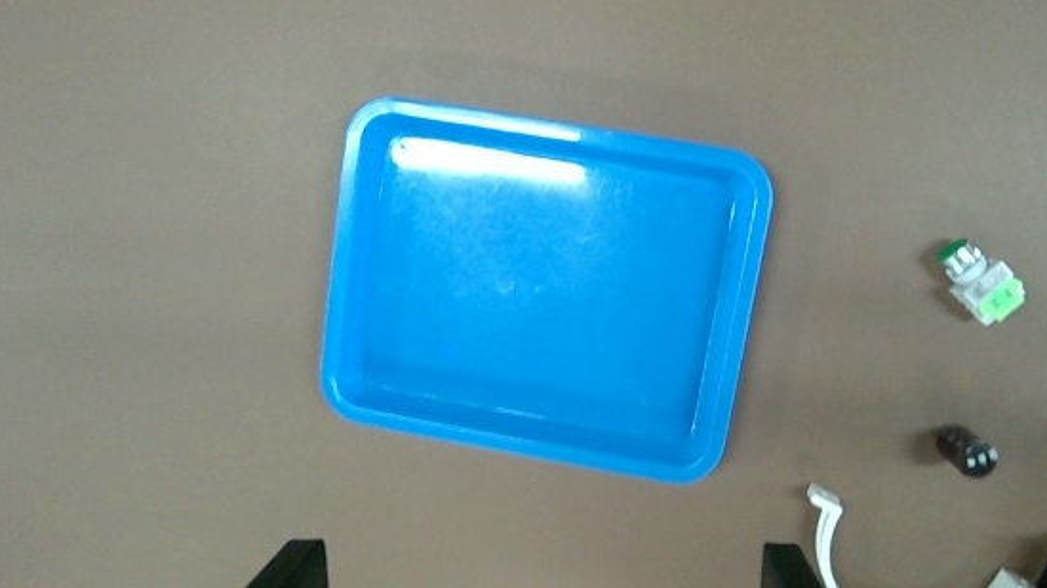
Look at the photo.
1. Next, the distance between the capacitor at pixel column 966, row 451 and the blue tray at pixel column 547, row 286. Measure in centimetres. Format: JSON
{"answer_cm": 35}
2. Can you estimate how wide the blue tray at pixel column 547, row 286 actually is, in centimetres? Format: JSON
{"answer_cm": 34}
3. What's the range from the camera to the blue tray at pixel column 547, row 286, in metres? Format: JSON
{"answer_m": 0.61}
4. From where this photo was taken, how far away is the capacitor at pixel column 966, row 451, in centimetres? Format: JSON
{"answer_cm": 55}
